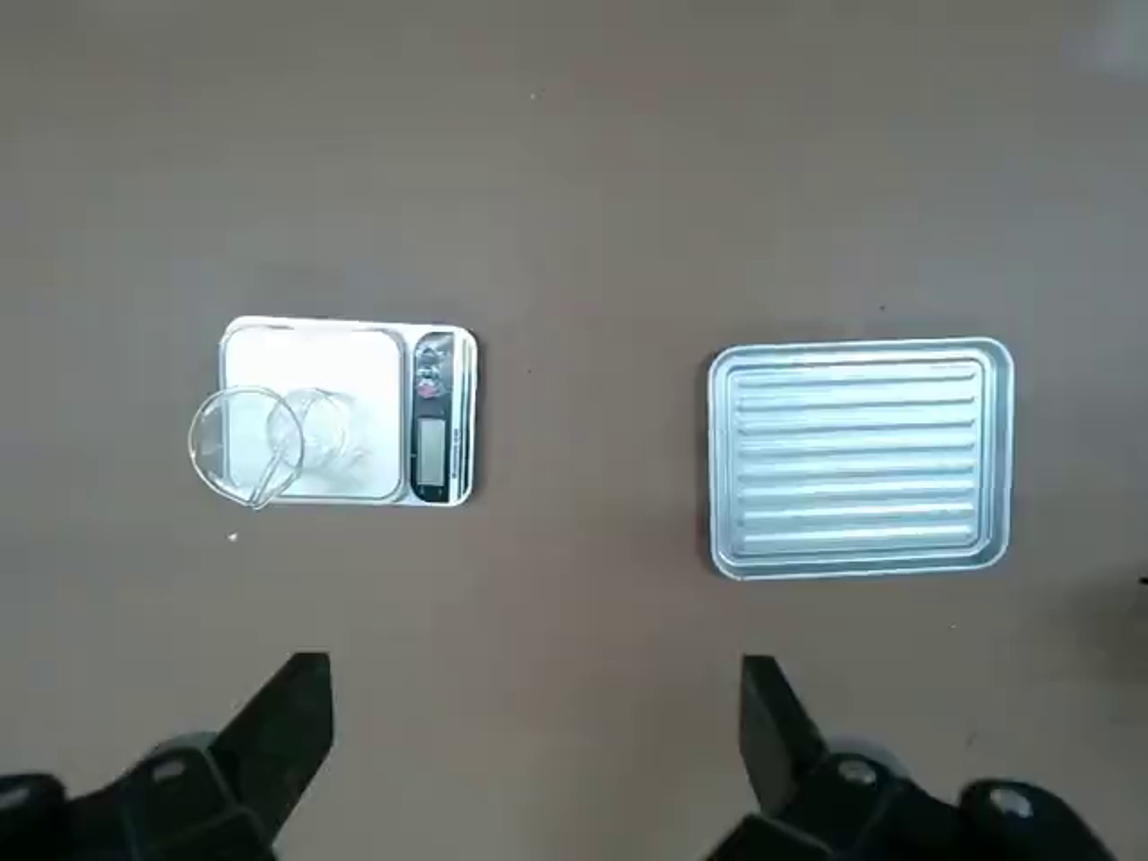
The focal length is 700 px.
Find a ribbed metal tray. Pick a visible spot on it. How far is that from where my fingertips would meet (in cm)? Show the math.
Where the fingertips would meet: pixel (540, 666), depth: about 15.6 cm
Ribbed metal tray: pixel (863, 456), depth: about 59.4 cm
Ahead = object depth - fingertip depth = 59.4 - 15.6 = 43.8 cm
Right of the fingertips: about 25.4 cm
Down from the fingertips: about -3.7 cm
Total distance = sqrt(ahead^2 + right^2 + down^2) = sqrt(43.8^2 + 25.4^2 + (-3.7)^2) = 50.8 cm
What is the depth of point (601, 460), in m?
0.593
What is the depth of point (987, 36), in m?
0.562
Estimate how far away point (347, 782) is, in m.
0.616
